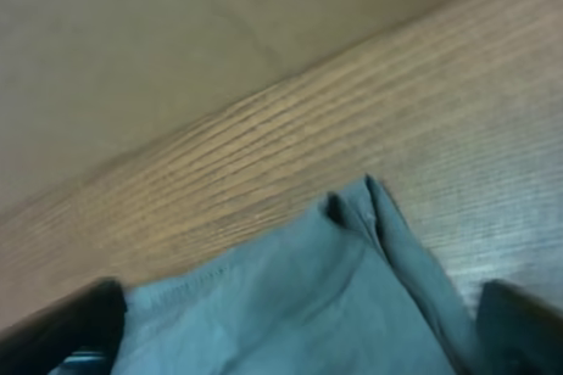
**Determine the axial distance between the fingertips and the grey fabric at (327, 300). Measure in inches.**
2.6 inches.

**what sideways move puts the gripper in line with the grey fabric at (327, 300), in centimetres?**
Right 1.2 centimetres.

